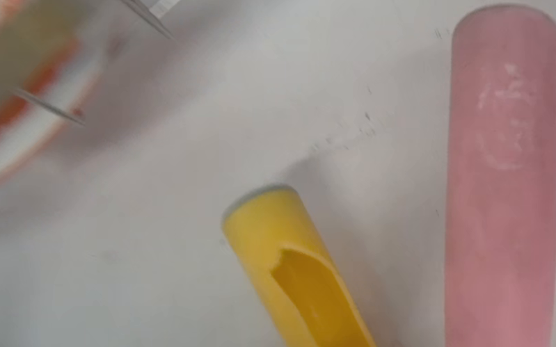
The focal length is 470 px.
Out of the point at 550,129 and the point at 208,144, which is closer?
the point at 550,129

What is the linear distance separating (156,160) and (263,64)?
0.057 meters

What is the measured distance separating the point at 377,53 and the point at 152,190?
0.105m

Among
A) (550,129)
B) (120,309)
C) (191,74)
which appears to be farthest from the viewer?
(191,74)

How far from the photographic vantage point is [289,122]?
0.201 m

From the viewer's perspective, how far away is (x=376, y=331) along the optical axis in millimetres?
155

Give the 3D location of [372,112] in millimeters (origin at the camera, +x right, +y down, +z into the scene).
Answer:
(37, -23, 185)

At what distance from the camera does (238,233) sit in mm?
164

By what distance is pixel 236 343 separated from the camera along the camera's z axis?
0.585 feet

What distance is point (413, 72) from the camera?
183mm

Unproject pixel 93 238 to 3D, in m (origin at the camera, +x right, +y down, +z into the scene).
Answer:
(-0.067, 0.025, 0.223)

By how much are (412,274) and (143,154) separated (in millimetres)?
127

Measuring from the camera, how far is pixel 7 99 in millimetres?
162

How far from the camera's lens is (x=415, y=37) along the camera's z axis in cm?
18.8

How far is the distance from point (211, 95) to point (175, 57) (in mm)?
29

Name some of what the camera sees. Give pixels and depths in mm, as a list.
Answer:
- yellow scoop [323, 327]: 149 mm
- purple scoop [504, 220]: 64 mm

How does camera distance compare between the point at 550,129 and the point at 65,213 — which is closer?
the point at 550,129

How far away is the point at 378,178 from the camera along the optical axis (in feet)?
0.570
